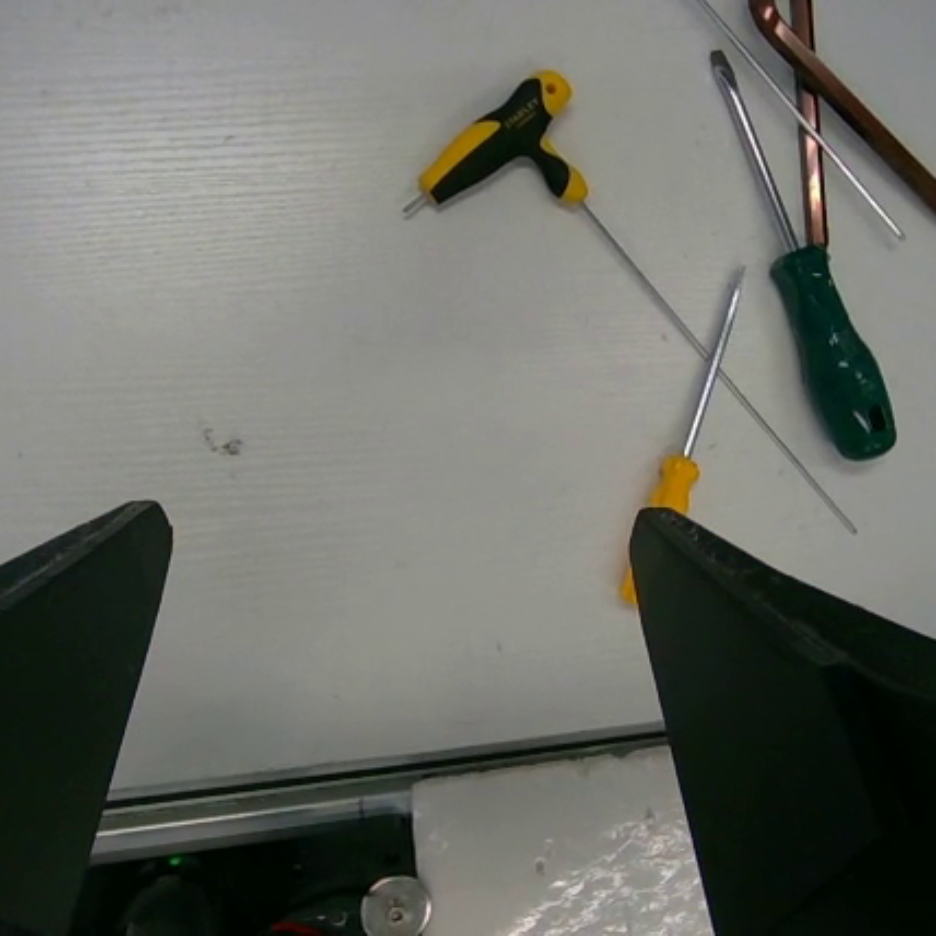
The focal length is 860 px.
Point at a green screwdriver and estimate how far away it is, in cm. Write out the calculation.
Pixel: (845, 383)
Edge pixels: (713, 52), (875, 458)
Apparent size = √((875 - 713)² + (458 - 52)²) = 437 px
Physical size ≈ 19.6 cm
Depth = focal length · physical size / apparent size = 860 · 19.6 / 437 = 38.6 cm
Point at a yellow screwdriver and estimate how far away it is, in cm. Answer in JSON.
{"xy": [681, 471], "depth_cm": 37.1}
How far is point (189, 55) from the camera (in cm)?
35.6
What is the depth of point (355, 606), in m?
0.362
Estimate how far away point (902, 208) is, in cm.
39.8
